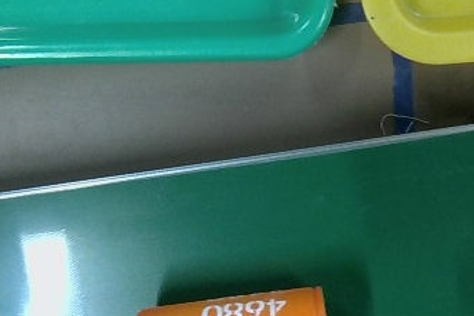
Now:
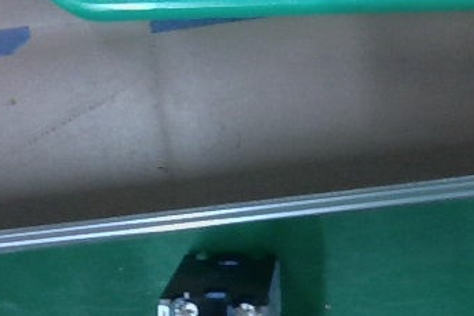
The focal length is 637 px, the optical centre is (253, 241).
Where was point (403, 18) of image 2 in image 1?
[107, 67]
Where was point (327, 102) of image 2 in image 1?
[60, 127]
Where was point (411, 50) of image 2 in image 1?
[115, 89]
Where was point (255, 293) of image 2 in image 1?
moved
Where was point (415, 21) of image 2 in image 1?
[115, 69]
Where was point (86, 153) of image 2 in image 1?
out of view
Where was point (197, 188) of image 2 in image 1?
out of view
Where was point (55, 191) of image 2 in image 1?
out of view
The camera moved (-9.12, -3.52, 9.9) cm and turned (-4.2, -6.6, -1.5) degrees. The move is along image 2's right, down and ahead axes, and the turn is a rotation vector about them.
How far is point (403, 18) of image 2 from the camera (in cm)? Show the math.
Same point in image 1: (107, 67)
Lens distortion: small
With the camera's turn undone = (107, 67) rotated by (4.2, 6.6, 1.5) degrees = (185, 17)
Disparity in x = 185 − 403 = -218 px
Pixels from centre = 185 − 253 = -68 px
Depth = (focal length × move right − pixels from centre × move ahead) ÷ disparity = (637 × (-9.12) − (-68) × 9.9) ÷ (-218) = (-5809.44 − (-673.2)) ÷ (-218) = -5136.24 ÷ (-218) = 23.6 cm
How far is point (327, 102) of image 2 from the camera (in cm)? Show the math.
Same point in image 1: (60, 127)
Lens distortion: small
With the camera's turn undone = (60, 127) rotated by (4.2, 6.6, 1.5) degrees = (139, 78)
Disparity in x = 139 − 327 = -188 px
Pixels from centre = 139 − 253 = -114 px
Depth = (focal length × move right − pixels from centre × move ahead) ÷ disparity = (637 × (-9.12) − (-114) × 9.9) ÷ (-188) = (-5809.44 − (-1128.6)) ÷ (-188) = -4680.84 ÷ (-188) = 24.9 cm
